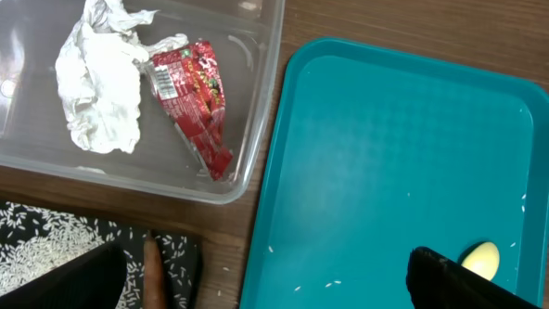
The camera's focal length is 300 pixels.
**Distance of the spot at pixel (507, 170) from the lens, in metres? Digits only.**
0.335

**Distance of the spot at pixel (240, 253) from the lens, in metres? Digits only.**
0.305

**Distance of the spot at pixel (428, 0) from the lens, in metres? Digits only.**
0.348

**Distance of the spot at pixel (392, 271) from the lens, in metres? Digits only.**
0.314

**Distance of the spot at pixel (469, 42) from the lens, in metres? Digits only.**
0.348

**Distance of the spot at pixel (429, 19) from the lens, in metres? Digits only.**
0.346

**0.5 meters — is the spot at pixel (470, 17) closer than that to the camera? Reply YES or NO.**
YES

